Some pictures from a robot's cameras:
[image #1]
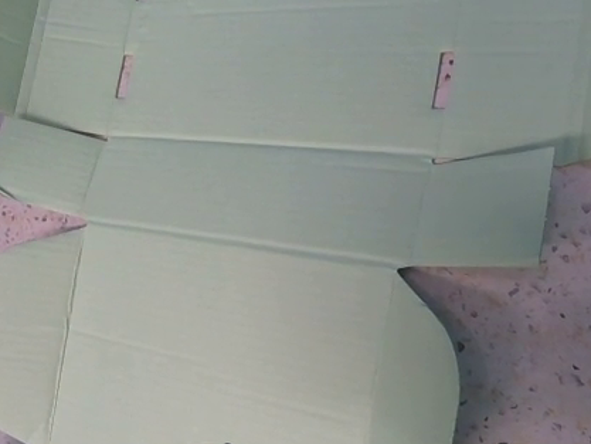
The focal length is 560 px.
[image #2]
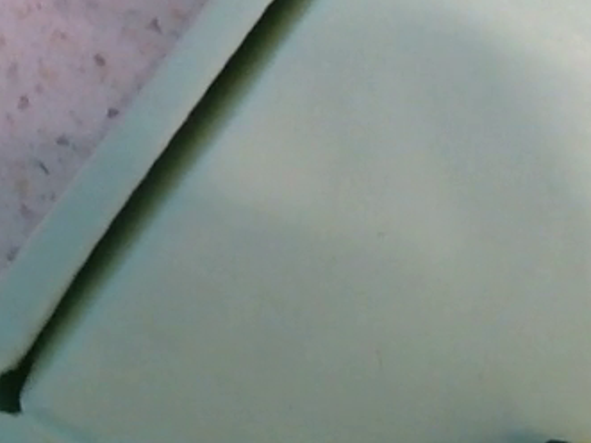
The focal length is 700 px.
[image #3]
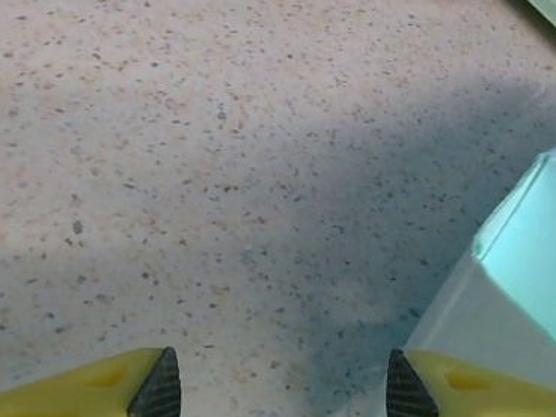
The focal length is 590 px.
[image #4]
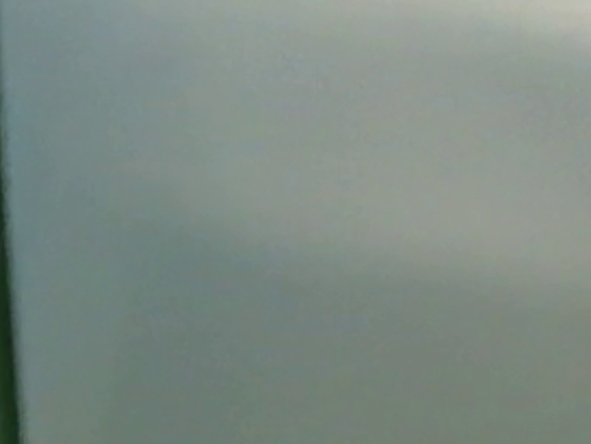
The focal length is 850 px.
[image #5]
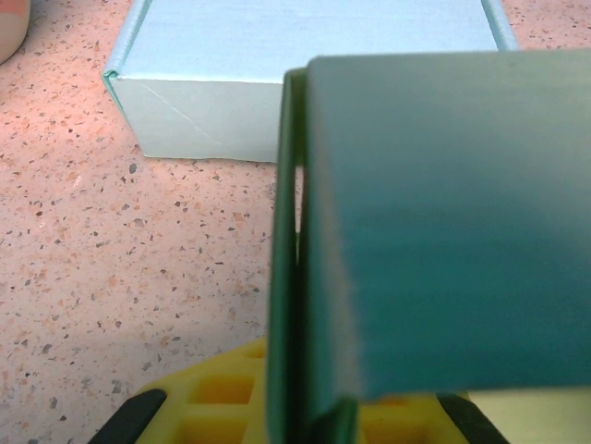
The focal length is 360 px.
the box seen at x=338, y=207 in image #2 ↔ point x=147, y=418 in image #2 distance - 36 millimetres
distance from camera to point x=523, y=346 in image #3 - 123 millimetres
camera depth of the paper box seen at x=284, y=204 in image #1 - 210 millimetres
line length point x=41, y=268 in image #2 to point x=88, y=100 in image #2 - 39 millimetres
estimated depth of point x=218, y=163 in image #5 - 161 millimetres
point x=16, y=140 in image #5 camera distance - 167 millimetres
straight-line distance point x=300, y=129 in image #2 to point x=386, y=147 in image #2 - 13 millimetres
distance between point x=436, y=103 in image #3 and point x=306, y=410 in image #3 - 193 millimetres
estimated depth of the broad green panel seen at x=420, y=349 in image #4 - 82 millimetres
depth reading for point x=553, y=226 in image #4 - 85 millimetres
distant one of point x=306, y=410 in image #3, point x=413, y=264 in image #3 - point x=413, y=264 in image #3
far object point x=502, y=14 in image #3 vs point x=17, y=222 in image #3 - point x=502, y=14 in image #3
